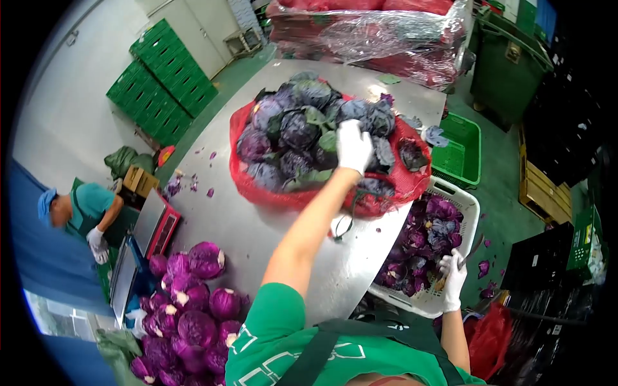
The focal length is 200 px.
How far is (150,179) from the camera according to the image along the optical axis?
5.777 ft

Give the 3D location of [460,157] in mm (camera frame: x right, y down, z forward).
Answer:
(1172, -302, 1248)

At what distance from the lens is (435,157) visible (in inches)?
53.76

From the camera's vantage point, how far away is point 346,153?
1.347ft

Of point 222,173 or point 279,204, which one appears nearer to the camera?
point 279,204

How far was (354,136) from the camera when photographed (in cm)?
41.3

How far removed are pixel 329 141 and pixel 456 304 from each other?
0.538 meters

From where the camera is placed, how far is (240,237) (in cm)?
63.5

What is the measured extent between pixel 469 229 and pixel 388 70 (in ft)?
2.702

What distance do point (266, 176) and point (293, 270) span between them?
0.350 m

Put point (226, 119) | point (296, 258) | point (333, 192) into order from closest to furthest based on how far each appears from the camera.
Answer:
point (296, 258) < point (333, 192) < point (226, 119)

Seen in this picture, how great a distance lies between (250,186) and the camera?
0.526 meters

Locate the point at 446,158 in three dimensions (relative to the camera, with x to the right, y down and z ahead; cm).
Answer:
(104.8, -29.1, 130.2)

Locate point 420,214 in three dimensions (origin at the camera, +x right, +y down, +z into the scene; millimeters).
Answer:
(504, 92, 844)

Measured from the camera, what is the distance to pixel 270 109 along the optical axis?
0.567 m

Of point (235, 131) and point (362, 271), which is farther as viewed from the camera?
point (235, 131)

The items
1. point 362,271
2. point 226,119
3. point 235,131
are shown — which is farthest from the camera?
point 226,119

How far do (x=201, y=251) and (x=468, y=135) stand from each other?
5.603ft

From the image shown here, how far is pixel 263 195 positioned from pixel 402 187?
16.56 inches

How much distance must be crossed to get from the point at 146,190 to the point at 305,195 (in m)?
2.194

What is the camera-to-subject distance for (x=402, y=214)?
1.879 feet

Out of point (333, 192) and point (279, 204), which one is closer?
point (333, 192)

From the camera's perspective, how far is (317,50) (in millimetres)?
931
